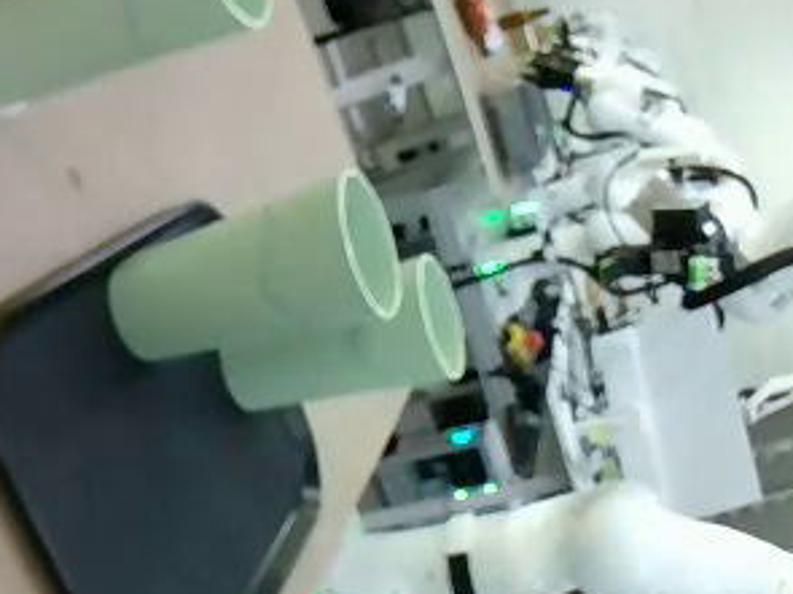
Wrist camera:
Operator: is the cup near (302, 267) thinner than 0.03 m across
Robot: no
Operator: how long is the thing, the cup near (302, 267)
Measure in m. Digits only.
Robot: 0.173
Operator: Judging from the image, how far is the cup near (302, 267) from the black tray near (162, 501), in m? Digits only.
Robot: 0.172
